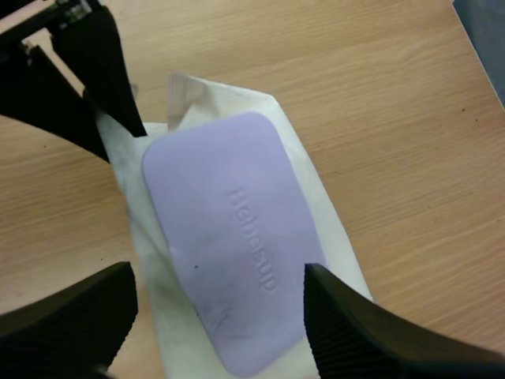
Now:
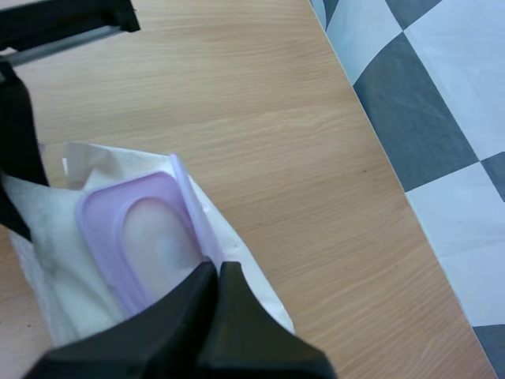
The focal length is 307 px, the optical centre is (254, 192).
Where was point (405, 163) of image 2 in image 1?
out of view
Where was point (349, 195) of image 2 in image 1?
[442, 139]
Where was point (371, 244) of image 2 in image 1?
[467, 195]
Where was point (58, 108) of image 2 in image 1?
[132, 59]
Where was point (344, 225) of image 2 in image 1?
[434, 173]
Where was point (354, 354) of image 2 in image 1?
[441, 313]
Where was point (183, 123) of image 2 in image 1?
[253, 66]
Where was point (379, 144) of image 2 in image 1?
[484, 76]
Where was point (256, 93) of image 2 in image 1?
[333, 26]
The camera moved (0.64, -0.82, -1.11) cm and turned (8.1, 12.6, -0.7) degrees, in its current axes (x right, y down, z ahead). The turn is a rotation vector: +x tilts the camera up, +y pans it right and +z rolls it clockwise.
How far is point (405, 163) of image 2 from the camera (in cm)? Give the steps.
In image 1: out of view, so can't triangulate
Depth by eye ~ 34.4 cm
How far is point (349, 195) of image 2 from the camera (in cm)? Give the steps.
In image 1: (442, 139)
Lens distortion: small
With the camera's turn undone = (442, 139) rotated by (-8.1, -12.6, 0.7) degrees = (358, 188)
Parallax in x = 358 - 349 = 9 px, too small to triangulate
Depth by eye ~ 31.8 cm
